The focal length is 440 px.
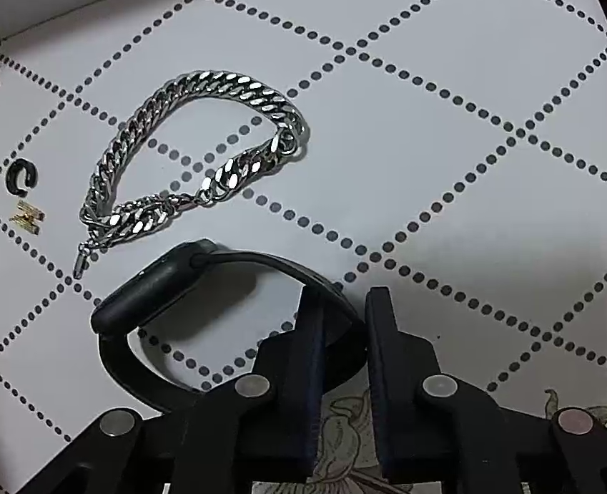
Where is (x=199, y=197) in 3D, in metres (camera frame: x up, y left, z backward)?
(0.015, 0.033, -0.137)

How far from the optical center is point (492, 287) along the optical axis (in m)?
0.13

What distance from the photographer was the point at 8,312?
0.14m

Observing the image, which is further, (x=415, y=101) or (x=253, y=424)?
(x=415, y=101)

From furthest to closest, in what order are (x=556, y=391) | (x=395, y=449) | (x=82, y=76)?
1. (x=82, y=76)
2. (x=556, y=391)
3. (x=395, y=449)

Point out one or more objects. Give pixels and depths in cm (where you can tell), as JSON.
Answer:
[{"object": "thick silver chain bracelet", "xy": [198, 160]}, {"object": "black smartwatch", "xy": [166, 301], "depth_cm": 12.3}]

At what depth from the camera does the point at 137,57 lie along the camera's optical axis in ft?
0.47

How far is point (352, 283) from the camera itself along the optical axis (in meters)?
0.13

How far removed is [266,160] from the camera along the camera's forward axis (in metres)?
0.14

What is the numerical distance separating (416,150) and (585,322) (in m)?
0.08

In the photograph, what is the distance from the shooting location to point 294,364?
9.5cm

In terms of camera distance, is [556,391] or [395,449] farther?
[556,391]

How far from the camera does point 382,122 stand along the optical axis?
5.22 inches

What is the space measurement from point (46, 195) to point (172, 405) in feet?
0.29

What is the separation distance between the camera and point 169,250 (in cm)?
13.8

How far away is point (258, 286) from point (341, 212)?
0.03m

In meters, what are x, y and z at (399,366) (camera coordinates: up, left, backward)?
(-0.026, -0.020, -0.092)

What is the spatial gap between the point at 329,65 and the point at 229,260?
0.229ft
